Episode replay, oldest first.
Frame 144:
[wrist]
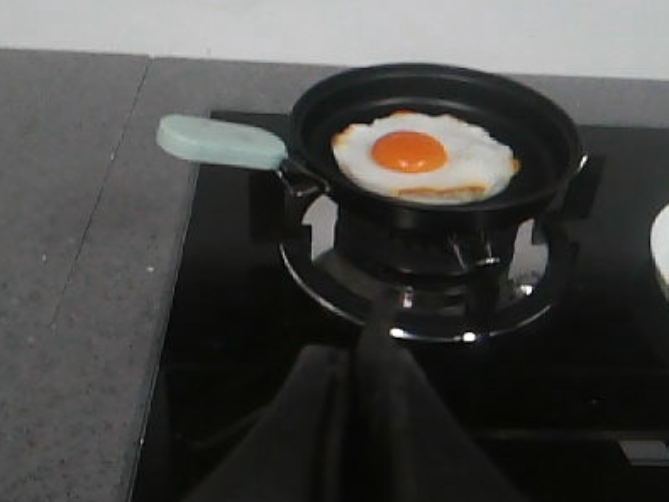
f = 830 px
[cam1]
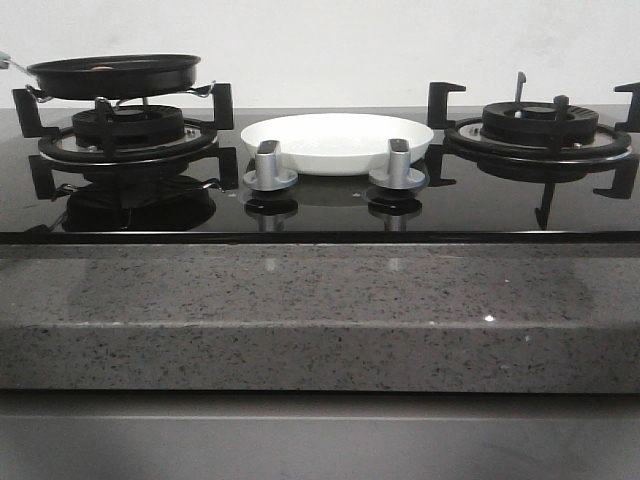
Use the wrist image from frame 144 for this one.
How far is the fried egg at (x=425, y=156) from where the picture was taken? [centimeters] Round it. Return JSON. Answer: {"value_cm": 46}
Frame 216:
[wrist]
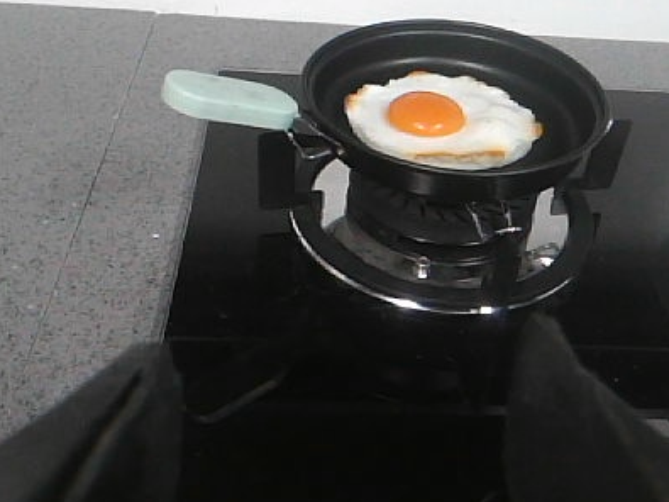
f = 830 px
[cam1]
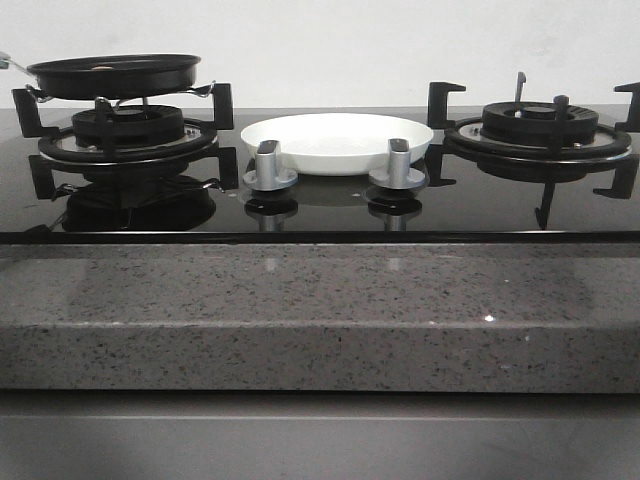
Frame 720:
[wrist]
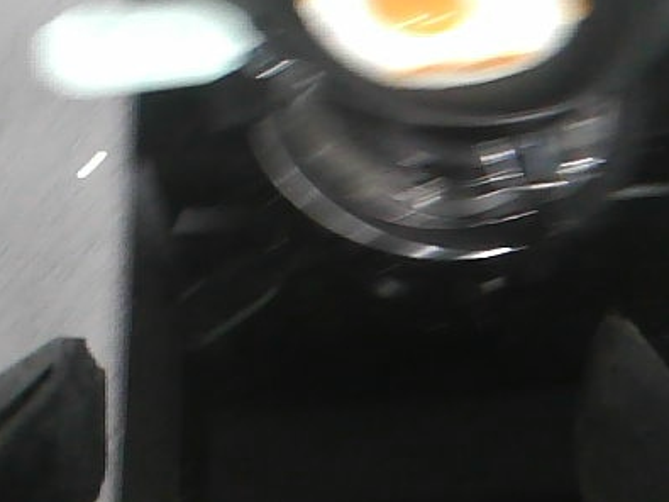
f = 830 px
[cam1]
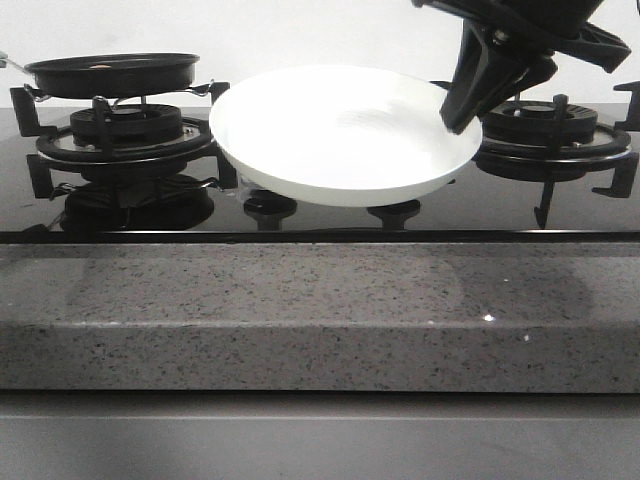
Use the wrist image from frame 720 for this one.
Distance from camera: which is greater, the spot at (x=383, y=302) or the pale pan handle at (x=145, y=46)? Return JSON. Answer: {"value": "spot at (x=383, y=302)"}
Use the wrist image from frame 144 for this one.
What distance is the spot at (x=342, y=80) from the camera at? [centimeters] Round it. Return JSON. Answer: {"value_cm": 51}
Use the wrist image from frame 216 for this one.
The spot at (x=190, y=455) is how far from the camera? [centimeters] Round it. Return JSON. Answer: {"value_cm": 36}
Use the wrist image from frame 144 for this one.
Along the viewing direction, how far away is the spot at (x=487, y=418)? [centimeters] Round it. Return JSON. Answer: {"value_cm": 41}
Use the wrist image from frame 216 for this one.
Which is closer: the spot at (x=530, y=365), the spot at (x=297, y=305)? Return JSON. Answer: {"value": "spot at (x=530, y=365)"}
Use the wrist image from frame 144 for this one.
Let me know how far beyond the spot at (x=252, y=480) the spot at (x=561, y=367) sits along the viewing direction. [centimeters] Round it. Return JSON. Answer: {"value_cm": 35}
